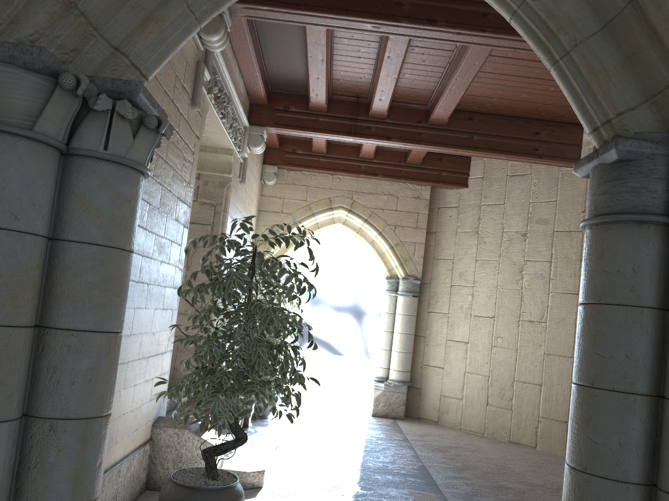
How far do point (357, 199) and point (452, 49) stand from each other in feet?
9.72

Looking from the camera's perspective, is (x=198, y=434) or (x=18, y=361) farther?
(x=198, y=434)

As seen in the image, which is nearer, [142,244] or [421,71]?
[142,244]

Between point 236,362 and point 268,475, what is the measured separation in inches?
66.9

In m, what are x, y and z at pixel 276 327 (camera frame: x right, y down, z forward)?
(-0.28, 0.24, 2.75)

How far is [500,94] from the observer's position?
5249 mm

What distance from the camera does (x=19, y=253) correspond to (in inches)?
55.7

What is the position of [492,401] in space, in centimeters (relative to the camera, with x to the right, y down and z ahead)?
(181, 142, 660)

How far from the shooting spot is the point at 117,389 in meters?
2.82

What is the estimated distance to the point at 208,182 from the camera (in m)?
5.20

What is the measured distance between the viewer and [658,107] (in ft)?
5.19

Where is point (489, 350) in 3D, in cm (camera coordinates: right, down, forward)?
(180, 85, 671)

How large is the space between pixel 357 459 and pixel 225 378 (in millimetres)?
2570

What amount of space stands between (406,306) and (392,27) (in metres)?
4.19

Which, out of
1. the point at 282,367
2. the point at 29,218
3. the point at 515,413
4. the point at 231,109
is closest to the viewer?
the point at 29,218

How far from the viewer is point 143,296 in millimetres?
3066

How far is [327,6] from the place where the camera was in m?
3.43

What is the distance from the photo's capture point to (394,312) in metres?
7.34

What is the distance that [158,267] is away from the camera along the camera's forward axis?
3.28 meters

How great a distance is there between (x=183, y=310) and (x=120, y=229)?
3.63 m

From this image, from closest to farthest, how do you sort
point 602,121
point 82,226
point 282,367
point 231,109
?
point 82,226 < point 602,121 < point 282,367 < point 231,109

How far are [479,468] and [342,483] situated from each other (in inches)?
60.3

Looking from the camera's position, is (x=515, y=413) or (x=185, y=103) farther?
(x=515, y=413)
